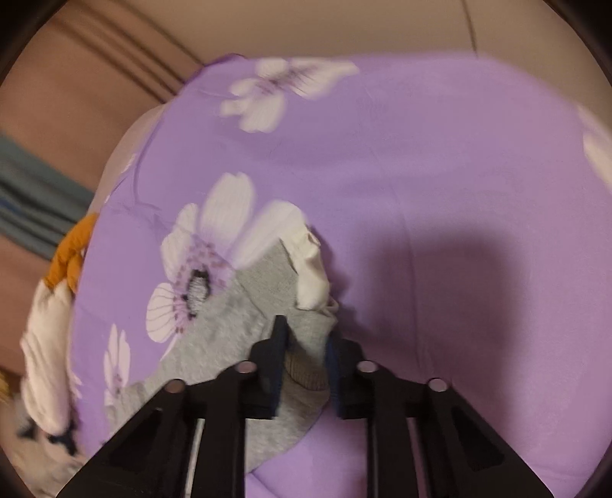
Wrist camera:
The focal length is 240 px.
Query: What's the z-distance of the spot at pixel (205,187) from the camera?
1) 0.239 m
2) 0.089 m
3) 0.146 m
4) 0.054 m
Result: 1)
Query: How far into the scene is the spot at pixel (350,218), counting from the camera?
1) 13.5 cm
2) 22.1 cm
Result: 1)
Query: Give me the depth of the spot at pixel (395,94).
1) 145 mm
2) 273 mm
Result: 1)
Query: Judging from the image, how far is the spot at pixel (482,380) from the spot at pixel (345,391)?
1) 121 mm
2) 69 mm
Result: 2)
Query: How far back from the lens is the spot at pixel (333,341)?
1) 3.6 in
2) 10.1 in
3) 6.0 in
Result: 1)
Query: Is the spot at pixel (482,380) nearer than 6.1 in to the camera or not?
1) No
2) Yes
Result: 2)
